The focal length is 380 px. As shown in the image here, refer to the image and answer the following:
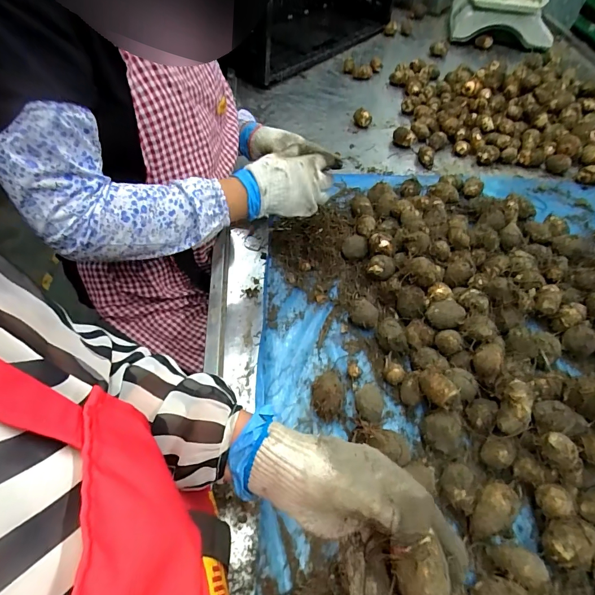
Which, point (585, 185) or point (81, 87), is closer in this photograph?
point (81, 87)

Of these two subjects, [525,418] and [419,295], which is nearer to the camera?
[525,418]

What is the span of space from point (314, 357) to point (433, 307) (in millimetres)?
177

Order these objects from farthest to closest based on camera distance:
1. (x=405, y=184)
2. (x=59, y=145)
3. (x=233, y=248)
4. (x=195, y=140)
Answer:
(x=405, y=184) → (x=233, y=248) → (x=195, y=140) → (x=59, y=145)

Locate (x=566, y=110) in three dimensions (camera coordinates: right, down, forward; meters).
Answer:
(0.604, -0.420, 0.846)

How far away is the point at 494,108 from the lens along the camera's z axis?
2.898 feet

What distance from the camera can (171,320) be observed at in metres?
0.609

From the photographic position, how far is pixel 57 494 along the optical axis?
0.177m

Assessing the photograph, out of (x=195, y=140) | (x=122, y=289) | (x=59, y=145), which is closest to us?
(x=59, y=145)

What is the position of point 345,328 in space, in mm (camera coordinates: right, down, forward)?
(71, 47, 565)

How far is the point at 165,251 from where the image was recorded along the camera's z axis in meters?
0.478

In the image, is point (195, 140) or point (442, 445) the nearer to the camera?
point (442, 445)

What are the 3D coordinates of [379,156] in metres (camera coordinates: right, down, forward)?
(0.183, -0.317, 0.848)

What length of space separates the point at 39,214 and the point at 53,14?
0.184m

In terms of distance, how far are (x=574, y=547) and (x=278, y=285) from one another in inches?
18.41

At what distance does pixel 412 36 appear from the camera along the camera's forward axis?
121.0 centimetres

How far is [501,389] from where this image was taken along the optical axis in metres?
0.461

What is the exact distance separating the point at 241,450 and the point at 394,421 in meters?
0.250

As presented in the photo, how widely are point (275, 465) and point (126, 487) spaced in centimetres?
11.9

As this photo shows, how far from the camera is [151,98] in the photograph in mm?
431

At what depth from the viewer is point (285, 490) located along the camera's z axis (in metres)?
0.290

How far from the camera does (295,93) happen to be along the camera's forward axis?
0.994 m

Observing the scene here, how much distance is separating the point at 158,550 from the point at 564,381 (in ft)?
1.527
